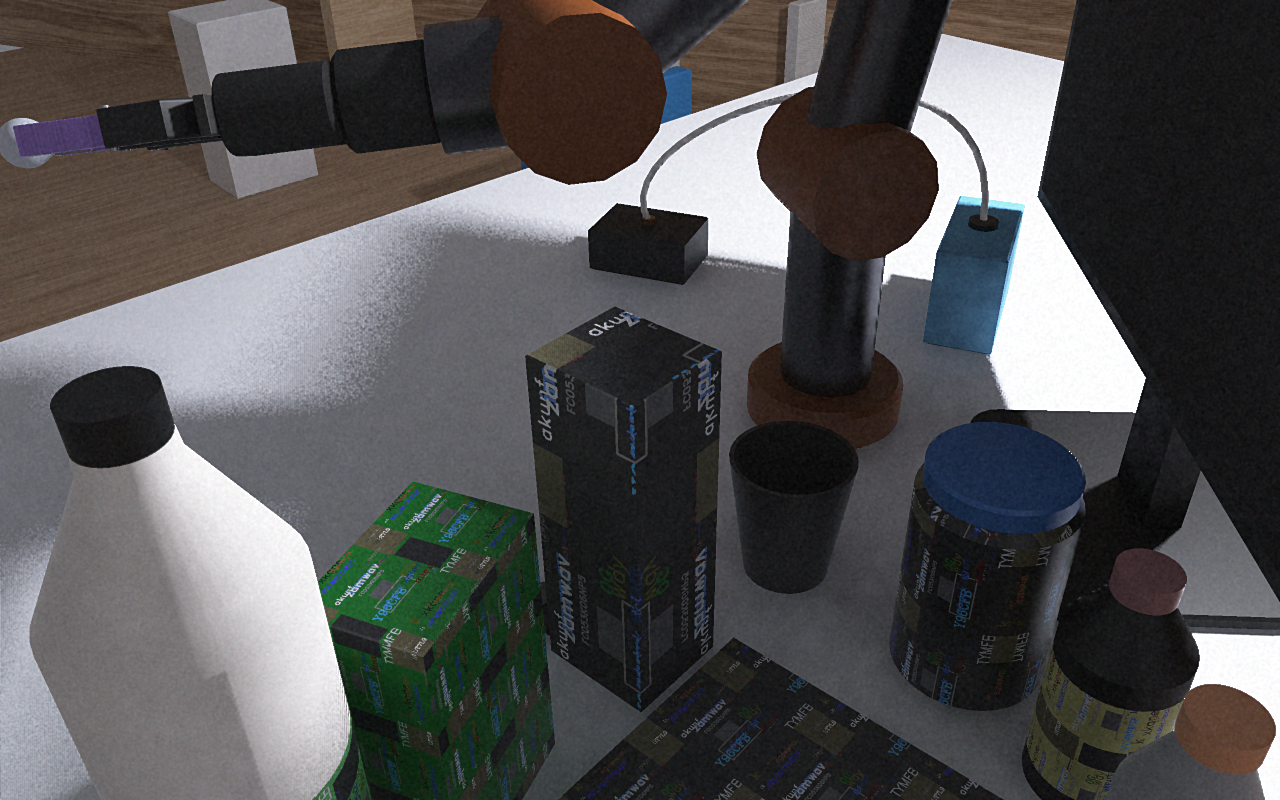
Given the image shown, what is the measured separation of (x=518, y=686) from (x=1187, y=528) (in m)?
0.463

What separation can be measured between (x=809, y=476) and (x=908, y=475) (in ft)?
0.387

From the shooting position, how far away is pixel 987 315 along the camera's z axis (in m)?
0.894

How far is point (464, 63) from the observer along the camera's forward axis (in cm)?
56.1

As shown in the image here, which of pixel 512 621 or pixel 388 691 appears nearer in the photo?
pixel 388 691

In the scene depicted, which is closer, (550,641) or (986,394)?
(550,641)

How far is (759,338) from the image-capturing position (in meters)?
0.943

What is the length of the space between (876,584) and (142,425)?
0.490m

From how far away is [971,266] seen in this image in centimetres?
87.7

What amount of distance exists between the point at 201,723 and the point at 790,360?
0.549 meters

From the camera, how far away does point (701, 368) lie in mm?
520

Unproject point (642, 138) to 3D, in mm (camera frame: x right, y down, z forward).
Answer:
(1, -140, 578)

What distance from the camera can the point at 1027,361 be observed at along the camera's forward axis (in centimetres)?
90.4

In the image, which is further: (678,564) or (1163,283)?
(1163,283)

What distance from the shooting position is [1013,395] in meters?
0.862

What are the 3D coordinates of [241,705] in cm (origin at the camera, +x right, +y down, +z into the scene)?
(-12.5, 9.6, 33.7)

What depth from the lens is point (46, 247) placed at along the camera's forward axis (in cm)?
264.1
